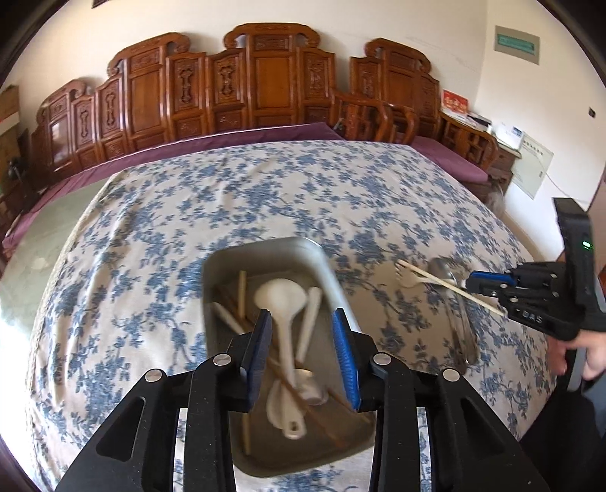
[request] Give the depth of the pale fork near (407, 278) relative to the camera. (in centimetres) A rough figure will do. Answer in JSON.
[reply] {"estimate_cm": 28}
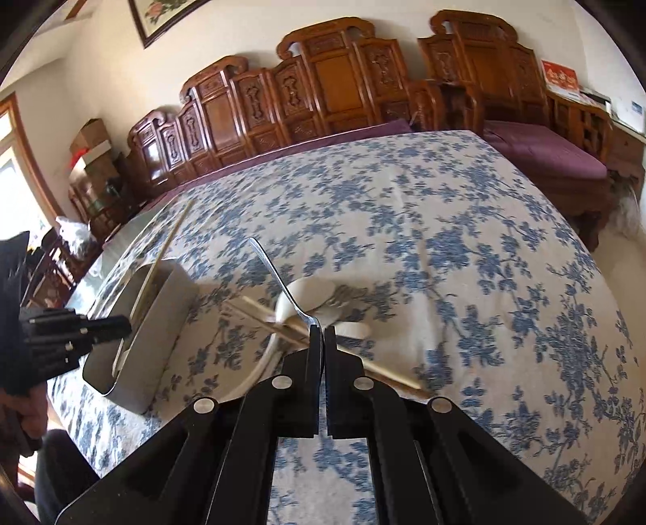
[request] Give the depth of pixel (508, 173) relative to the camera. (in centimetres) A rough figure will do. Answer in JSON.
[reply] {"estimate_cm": 31}
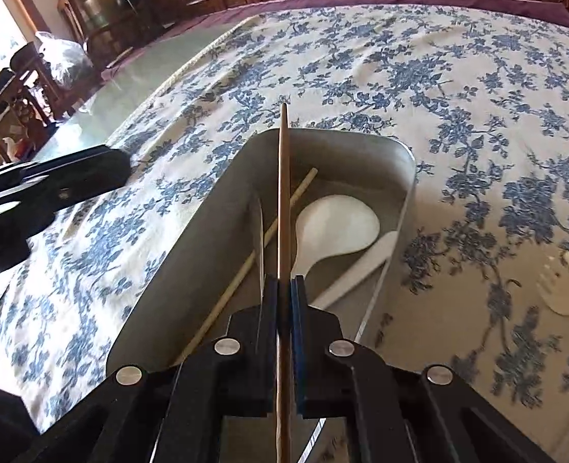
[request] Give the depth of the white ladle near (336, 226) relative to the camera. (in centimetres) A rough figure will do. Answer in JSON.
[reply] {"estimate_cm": 19}
